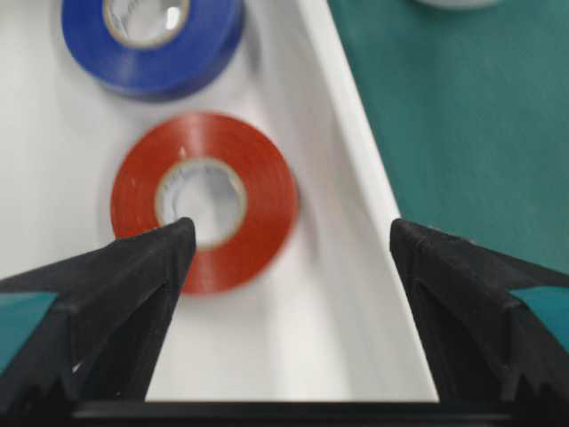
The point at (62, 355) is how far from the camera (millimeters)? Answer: 93
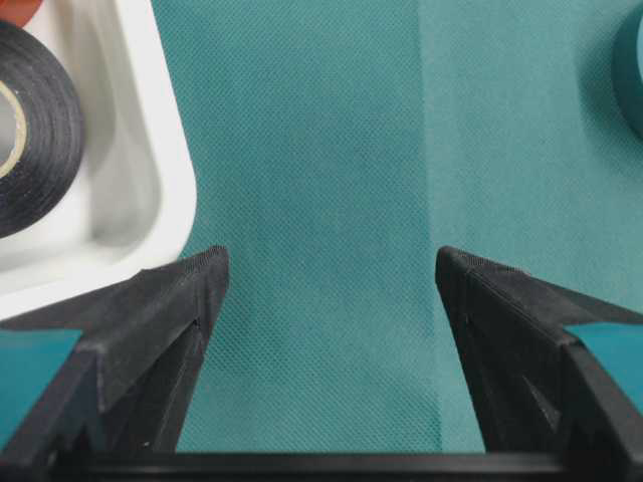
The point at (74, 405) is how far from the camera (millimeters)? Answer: 91
